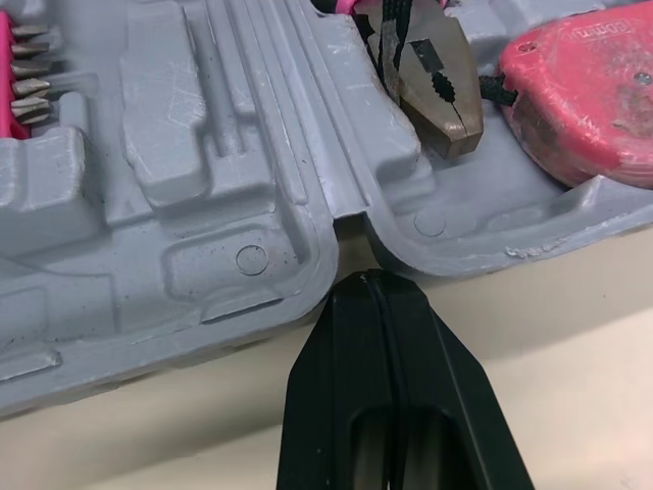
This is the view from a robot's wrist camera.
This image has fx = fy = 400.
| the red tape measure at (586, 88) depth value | 0.100 m |
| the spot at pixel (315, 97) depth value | 0.098 m |
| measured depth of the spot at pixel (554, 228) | 0.089 m |
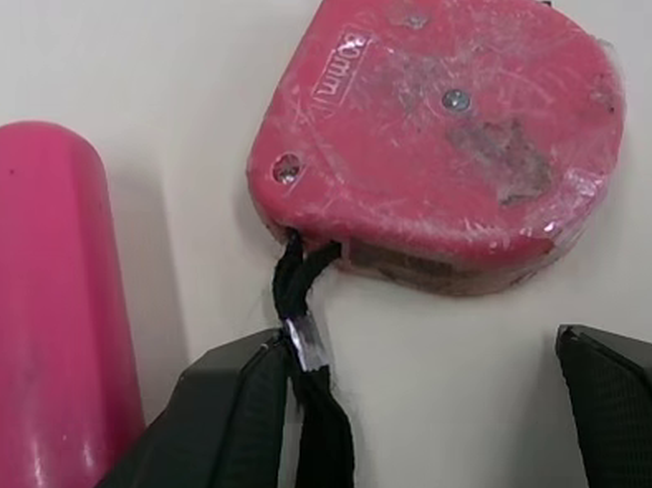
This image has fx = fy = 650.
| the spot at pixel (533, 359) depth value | 0.098 m |
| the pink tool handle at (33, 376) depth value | 0.088 m |
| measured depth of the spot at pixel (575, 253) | 0.105 m |
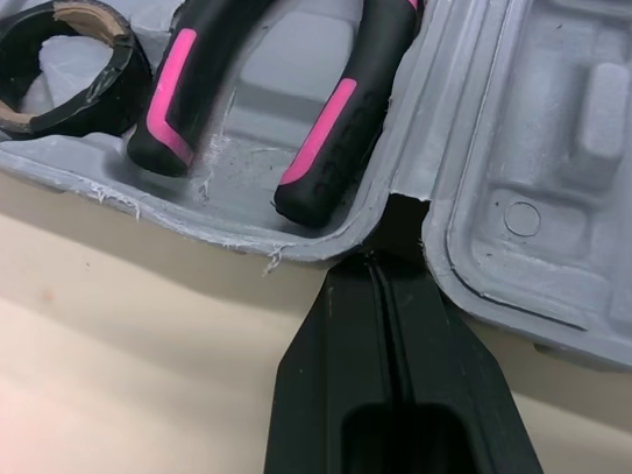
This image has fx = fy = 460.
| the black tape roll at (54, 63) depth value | 0.117 m |
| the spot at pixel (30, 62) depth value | 0.119 m |
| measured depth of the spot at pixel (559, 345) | 0.076 m |
